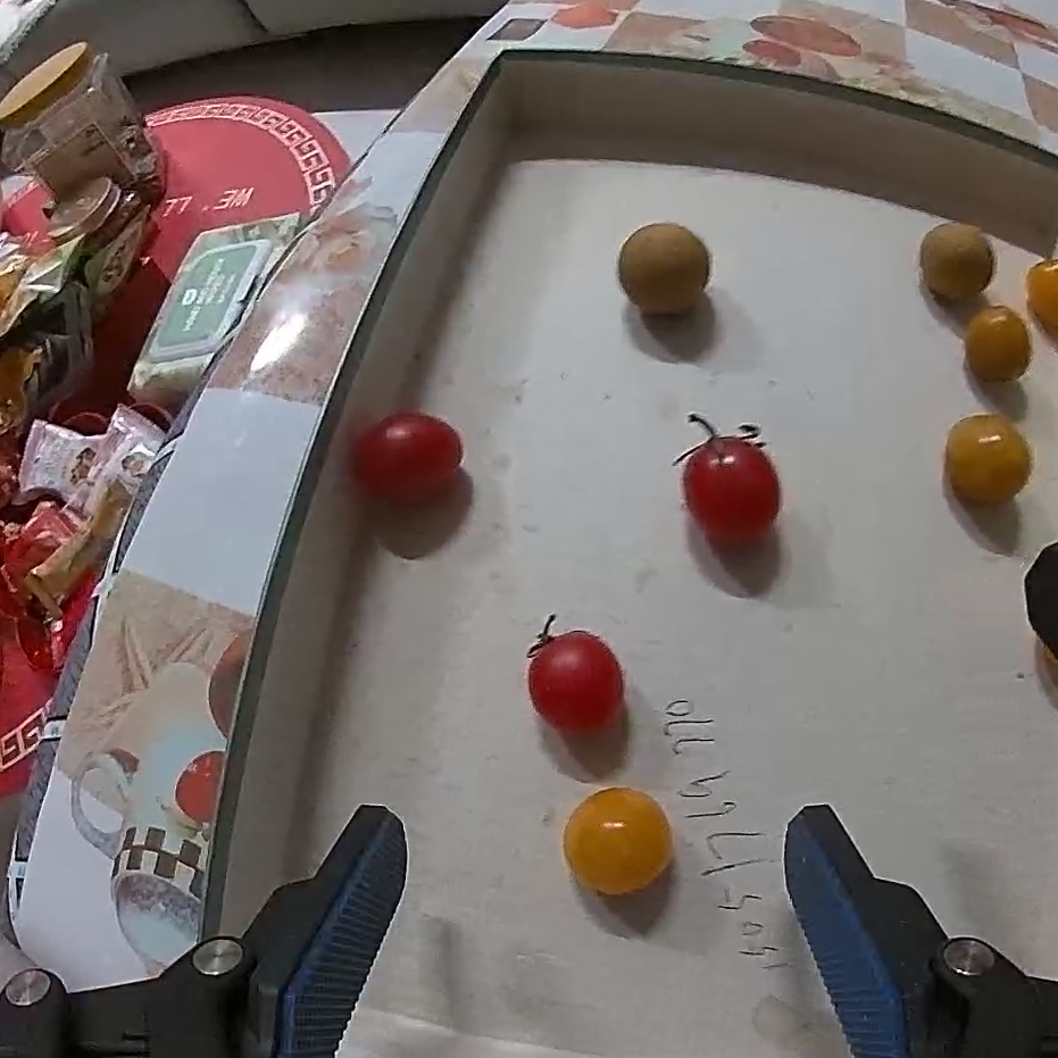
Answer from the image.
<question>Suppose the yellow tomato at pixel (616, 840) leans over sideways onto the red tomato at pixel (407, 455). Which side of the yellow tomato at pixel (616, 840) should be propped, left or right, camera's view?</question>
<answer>left</answer>
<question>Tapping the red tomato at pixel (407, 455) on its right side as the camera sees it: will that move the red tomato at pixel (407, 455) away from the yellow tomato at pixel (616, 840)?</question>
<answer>yes</answer>
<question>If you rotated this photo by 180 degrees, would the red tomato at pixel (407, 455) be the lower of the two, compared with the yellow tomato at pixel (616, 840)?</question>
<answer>yes</answer>
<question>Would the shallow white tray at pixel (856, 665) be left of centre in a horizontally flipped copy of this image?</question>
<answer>yes</answer>
